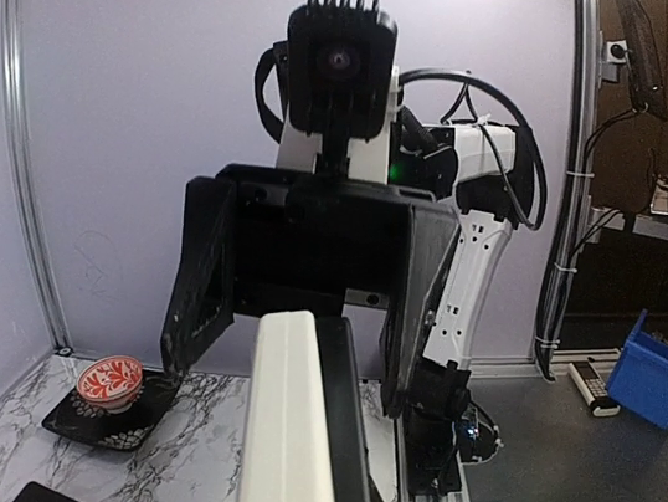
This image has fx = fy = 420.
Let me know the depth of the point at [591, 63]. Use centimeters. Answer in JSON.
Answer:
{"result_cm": 53.7}
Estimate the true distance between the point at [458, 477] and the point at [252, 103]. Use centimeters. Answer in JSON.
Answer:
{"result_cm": 62.1}
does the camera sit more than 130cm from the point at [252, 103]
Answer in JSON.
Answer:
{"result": false}
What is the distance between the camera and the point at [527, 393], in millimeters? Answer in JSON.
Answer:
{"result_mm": 639}
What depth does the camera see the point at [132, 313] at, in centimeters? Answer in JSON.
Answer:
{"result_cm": 77.3}
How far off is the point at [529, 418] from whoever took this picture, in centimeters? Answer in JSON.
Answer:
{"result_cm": 58.1}
